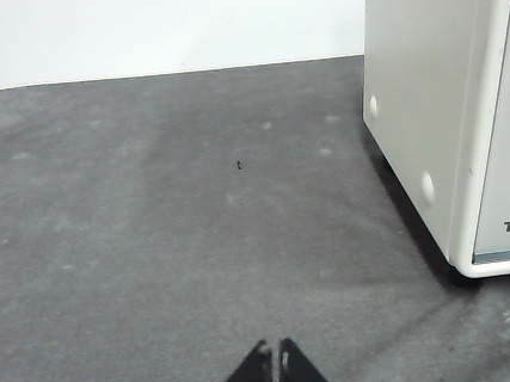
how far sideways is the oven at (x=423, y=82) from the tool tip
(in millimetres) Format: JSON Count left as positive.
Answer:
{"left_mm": -77}
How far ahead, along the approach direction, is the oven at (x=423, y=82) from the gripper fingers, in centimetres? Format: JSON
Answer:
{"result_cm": 18.0}
